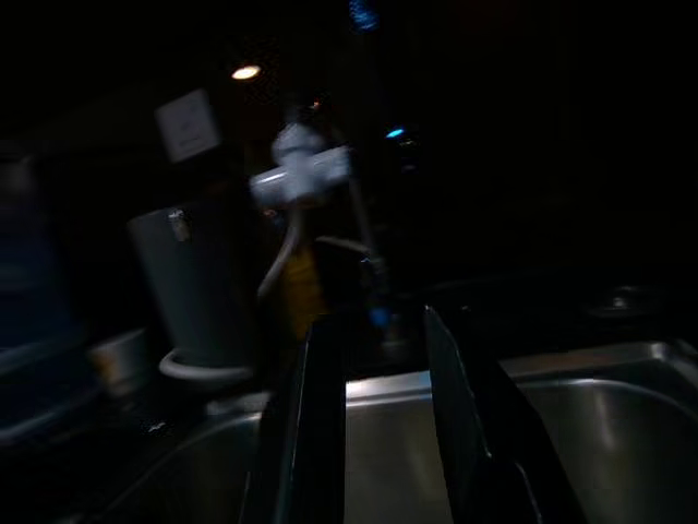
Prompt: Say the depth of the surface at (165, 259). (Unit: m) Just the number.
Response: 0.510

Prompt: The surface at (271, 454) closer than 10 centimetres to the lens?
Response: yes

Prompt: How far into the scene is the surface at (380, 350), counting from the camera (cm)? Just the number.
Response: 49.7

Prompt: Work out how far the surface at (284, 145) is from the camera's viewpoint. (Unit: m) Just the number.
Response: 0.357

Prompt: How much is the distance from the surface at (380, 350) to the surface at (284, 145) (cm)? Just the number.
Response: 25.8

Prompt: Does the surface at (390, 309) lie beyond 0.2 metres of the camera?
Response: yes

